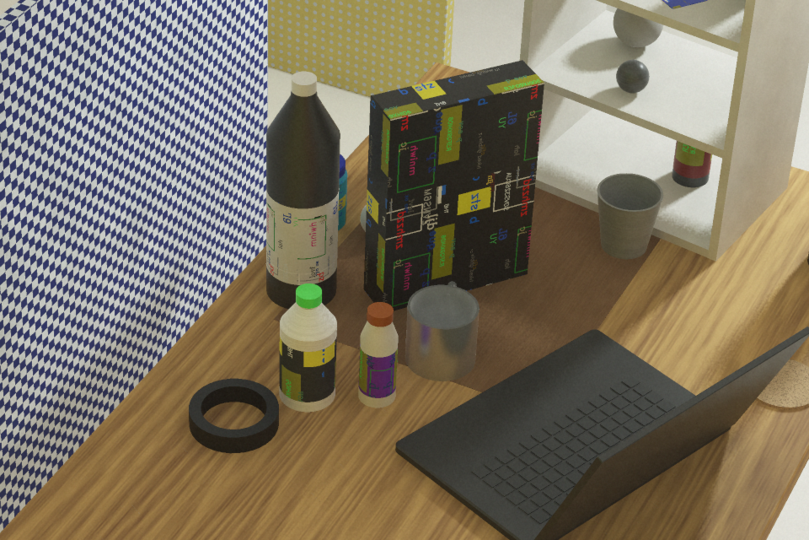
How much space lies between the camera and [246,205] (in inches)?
138.35

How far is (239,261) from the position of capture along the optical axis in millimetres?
3555

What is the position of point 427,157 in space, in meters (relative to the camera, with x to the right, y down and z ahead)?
(0.027, -0.133, 2.682)

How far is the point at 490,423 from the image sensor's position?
2624mm

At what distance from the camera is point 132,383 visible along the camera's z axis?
3.33m

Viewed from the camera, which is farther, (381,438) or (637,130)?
(637,130)

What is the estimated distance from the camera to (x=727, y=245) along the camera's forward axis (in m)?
2.93

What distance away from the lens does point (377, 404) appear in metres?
2.65

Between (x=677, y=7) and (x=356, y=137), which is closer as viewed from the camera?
(x=677, y=7)

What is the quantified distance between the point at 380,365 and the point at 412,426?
0.268 feet

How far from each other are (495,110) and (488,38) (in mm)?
1977

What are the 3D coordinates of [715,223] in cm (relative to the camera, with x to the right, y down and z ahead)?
(39.6, -6.0, 288.0)

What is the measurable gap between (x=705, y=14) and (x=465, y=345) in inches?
20.00

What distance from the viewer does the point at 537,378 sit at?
2692 mm

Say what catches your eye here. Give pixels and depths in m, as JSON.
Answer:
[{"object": "cup", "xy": [627, 213], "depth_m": 2.849}, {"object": "bottle", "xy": [378, 357], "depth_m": 2.611}]

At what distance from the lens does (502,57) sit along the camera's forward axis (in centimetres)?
458.6

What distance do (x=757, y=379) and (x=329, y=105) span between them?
2.04 m
